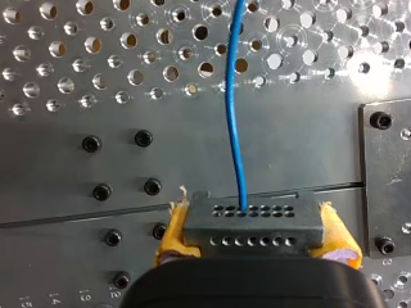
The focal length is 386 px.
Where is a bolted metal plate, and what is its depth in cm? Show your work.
Position in the image: (404, 174)
Endpoints: (402, 99), (409, 254)
Size in pixels = √((409 - 402)² + (254 - 99)²) = 155 px
Physical size ≈ 10.0 cm
Distance = focal length · physical size / size in pixels = 386 · 10.0 / 155 = 24.9 cm
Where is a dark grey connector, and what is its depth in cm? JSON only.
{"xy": [252, 225], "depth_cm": 10.9}
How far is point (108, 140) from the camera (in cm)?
23.0
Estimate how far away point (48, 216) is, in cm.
24.1
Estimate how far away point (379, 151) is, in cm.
23.2
